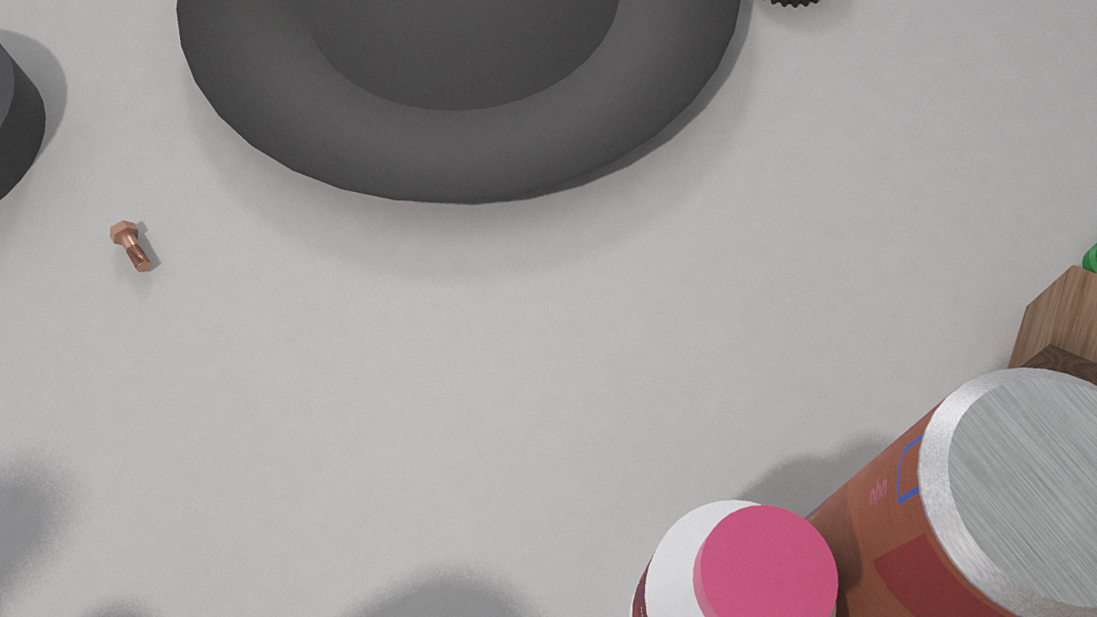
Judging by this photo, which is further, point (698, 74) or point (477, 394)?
point (698, 74)

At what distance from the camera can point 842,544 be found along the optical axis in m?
0.220

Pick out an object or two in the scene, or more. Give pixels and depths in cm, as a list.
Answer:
- bolt [130, 243]: 34.2 cm

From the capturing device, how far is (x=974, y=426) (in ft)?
0.565

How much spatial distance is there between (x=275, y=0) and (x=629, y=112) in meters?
0.176

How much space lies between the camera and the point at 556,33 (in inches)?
15.36

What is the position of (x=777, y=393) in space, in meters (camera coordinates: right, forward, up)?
(0.085, 0.317, -0.032)

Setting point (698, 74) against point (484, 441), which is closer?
point (484, 441)

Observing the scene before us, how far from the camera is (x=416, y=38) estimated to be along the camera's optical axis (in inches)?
15.37

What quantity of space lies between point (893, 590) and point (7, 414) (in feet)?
1.010

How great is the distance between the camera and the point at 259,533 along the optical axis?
298 millimetres

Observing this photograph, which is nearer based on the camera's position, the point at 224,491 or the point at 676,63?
the point at 224,491

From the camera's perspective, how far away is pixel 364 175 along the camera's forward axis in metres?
0.346

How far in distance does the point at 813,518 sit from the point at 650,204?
0.149m

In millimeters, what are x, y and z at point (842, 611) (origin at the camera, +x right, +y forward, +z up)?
(80, 233, -83)

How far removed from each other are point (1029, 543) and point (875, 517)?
0.124 ft

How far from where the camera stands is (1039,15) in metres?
0.395

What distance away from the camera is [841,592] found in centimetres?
22.7
